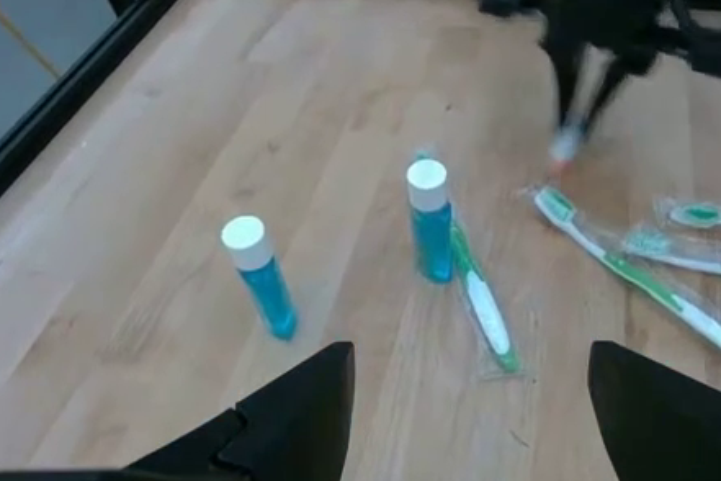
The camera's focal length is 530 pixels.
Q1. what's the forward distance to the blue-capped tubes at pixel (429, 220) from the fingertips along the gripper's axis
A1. I'd say 20.2 centimetres.

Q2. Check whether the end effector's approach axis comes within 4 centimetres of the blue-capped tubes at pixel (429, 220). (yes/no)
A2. yes

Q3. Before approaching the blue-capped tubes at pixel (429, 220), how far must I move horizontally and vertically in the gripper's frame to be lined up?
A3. Shift 0.6 centimetres left and 2.4 centimetres down.

